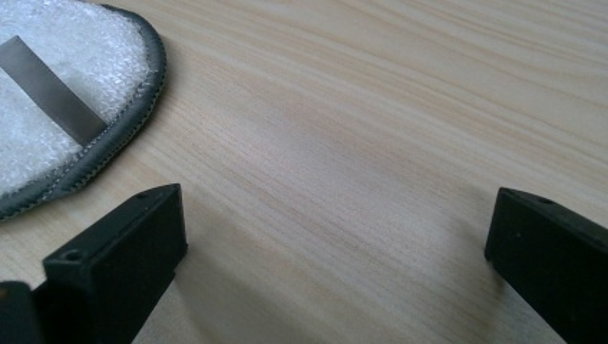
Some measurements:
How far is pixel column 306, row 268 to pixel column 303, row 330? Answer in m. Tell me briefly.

It's about 0.017 m.

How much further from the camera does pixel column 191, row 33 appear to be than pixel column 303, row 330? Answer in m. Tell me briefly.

That's about 0.055 m.

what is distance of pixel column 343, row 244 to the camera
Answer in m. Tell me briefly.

About 0.097 m from the camera.

